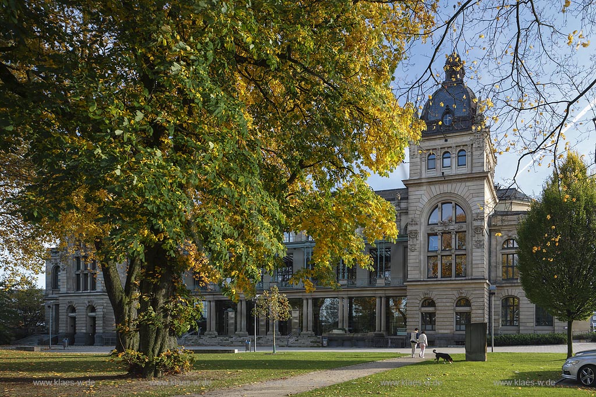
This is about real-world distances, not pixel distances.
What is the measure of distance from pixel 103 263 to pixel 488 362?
16.7 m

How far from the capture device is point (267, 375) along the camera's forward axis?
18.1 m

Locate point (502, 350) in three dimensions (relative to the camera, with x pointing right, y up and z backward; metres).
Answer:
(14.27, -10.60, -38.53)

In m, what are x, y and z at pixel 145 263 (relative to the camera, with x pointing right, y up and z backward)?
(-4.37, -1.86, -15.79)

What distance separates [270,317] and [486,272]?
68.9 feet

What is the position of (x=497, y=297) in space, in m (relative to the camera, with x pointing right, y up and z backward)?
(18.52, -9.19, -51.31)

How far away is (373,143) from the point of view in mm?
14695

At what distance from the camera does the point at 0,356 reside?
2880 centimetres

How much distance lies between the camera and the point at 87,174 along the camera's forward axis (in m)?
9.53

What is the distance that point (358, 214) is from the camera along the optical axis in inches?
614

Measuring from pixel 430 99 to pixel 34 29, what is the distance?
28.6 ft

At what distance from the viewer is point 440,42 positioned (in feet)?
26.1

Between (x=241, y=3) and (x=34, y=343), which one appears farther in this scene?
(x=34, y=343)

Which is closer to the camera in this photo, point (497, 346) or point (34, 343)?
point (497, 346)

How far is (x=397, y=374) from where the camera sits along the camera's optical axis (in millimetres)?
18547

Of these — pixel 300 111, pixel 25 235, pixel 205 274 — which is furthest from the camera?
pixel 25 235

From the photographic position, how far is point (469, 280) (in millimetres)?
48531

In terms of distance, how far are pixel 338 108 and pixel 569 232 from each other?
18.8 meters

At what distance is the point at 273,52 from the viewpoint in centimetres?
1205

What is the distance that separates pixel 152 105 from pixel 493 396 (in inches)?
398

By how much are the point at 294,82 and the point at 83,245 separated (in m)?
22.8

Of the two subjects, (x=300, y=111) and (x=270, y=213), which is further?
(x=300, y=111)

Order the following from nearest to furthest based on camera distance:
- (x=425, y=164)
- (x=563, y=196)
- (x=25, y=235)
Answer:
(x=563, y=196), (x=25, y=235), (x=425, y=164)
